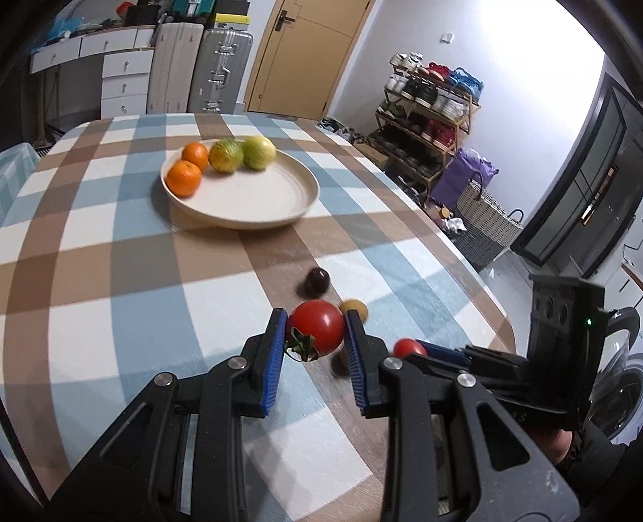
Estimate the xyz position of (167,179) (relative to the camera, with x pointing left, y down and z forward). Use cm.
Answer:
(15.8, -7.7, 22.4)

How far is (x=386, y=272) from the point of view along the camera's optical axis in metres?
0.279

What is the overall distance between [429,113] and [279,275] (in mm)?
1765

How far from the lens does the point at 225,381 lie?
6.7 cm

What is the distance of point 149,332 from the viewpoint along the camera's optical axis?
0.468 ft

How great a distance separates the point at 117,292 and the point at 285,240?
0.574 ft

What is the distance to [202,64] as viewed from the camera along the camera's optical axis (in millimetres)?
1128

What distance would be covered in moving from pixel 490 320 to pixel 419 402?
0.325m

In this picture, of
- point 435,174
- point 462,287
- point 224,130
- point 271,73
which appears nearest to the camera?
point 462,287

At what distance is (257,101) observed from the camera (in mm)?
1999

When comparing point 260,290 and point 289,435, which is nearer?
point 289,435

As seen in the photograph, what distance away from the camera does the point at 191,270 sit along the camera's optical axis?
19.4 cm

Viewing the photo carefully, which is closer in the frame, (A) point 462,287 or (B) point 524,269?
(A) point 462,287

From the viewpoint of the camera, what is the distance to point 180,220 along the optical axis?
228mm

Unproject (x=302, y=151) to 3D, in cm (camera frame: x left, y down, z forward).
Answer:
(2.4, -19.3, 45.4)

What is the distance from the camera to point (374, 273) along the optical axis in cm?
27.0

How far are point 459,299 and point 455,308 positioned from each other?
0.083ft

